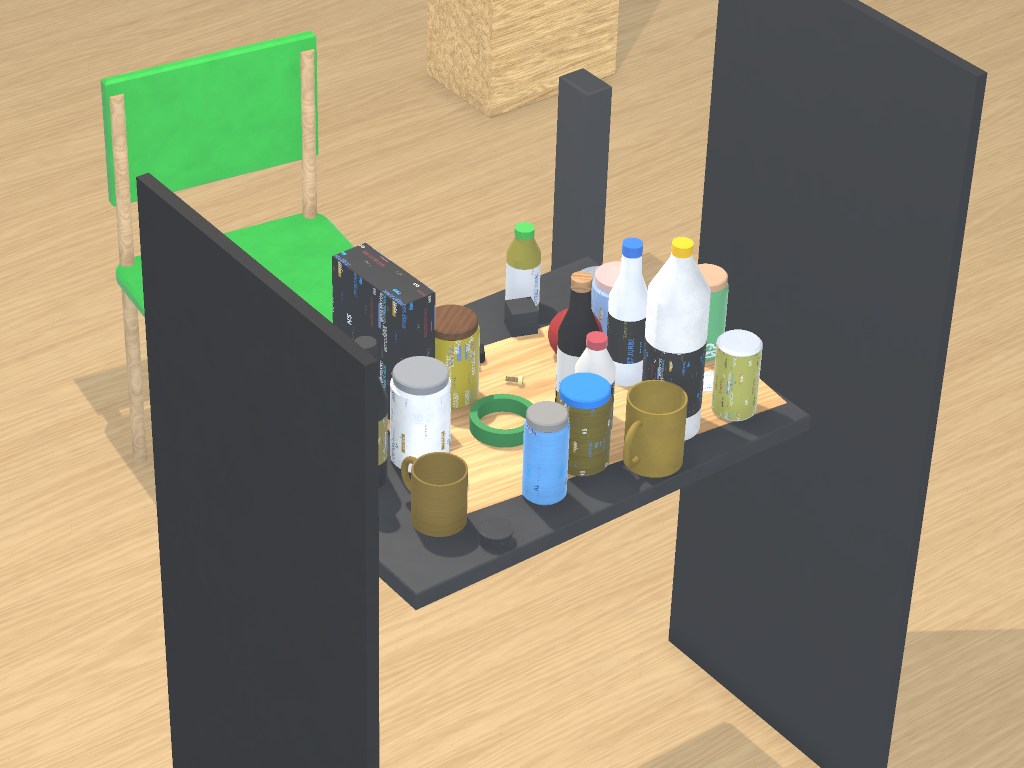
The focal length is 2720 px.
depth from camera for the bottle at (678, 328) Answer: 3.79 meters
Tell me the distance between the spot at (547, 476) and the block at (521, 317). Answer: 0.42 meters
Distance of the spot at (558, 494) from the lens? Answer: 3.77 meters
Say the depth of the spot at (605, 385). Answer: 3.79 meters
